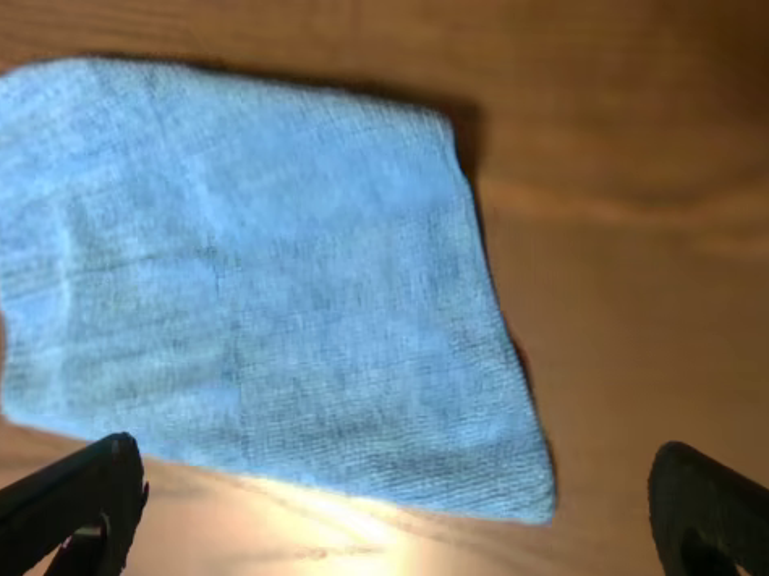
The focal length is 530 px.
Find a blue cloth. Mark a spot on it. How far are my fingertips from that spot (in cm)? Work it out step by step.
Where the fingertips would meet: pixel (390, 481), depth ≈ 9.5 cm
Blue cloth: pixel (246, 304), depth ≈ 28.3 cm
Ahead = object depth - fingertip depth = 28.3 - 9.5 = 18.8 cm
Right of the fingertips ≈ -7.8 cm
Down from the fingertips ≈ -2.6 cm
Straight-line distance = √(ahead² + right² + down²) = √(18.8² + (-7.8)² + (-2.6)²) = 20.5 cm
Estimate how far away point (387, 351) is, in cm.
26.7
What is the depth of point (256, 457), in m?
0.285
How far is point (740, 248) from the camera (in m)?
0.223
